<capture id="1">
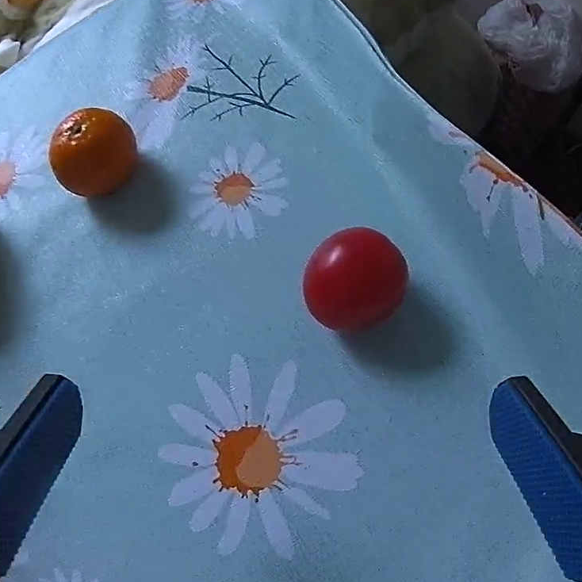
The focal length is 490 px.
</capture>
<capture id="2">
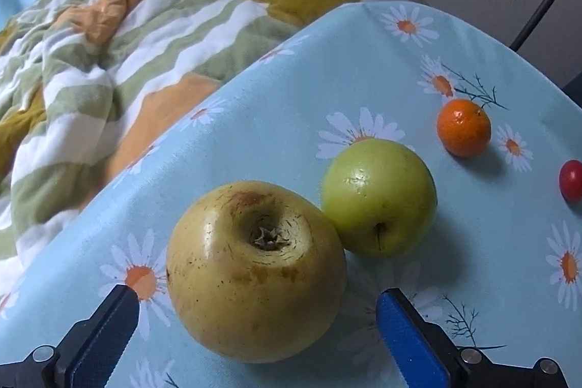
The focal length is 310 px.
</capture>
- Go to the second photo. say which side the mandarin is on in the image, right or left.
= right
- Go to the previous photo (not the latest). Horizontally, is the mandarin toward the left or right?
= left
